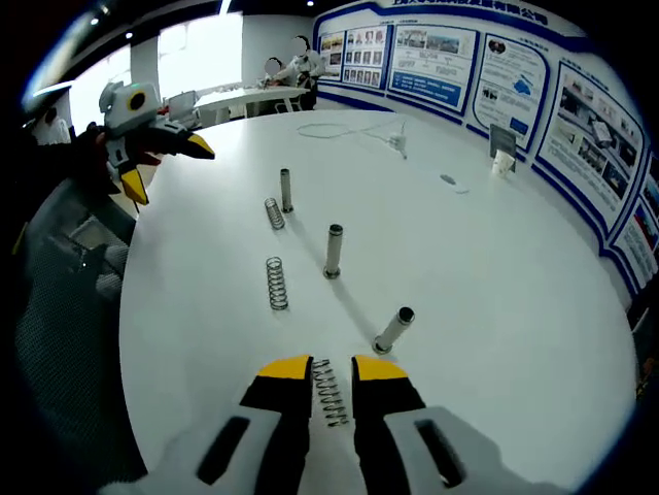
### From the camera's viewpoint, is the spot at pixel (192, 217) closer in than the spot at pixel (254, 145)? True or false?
true

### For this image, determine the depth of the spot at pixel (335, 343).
0.165m

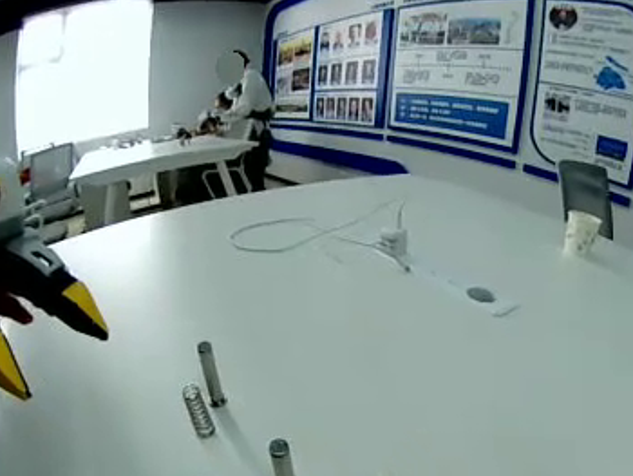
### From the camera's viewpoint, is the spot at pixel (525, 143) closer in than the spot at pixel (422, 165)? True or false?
true

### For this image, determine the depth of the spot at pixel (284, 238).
0.663m

